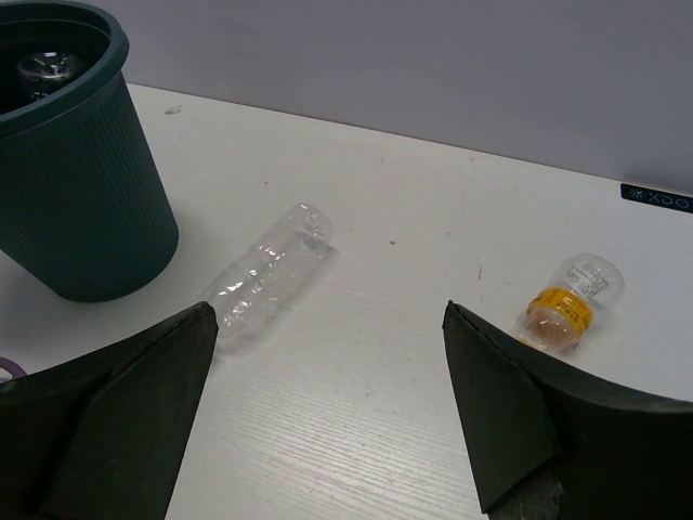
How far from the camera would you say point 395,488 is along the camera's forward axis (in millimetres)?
365

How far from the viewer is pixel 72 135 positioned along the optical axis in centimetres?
33.6

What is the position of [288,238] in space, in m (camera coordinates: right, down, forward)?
(-0.066, -0.031, 0.480)

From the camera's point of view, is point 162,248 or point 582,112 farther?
point 582,112

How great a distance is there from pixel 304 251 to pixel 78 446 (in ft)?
1.40

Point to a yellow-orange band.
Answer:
(569, 303)

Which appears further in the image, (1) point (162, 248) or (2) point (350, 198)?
(2) point (350, 198)

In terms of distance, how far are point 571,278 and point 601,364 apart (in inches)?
3.71

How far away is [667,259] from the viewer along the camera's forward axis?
0.51 metres

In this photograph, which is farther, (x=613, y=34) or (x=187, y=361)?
(x=613, y=34)

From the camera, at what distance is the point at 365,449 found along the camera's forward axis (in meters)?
0.39

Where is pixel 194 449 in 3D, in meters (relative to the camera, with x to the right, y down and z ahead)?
(-0.141, 0.169, 0.389)

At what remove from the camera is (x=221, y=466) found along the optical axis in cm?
37.9

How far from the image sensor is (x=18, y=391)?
7.2 cm

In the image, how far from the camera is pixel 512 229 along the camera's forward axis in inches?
21.49

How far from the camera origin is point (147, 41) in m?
0.70

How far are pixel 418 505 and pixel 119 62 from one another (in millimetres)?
451

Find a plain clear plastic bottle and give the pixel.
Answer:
(265, 276)

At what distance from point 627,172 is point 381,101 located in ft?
1.20
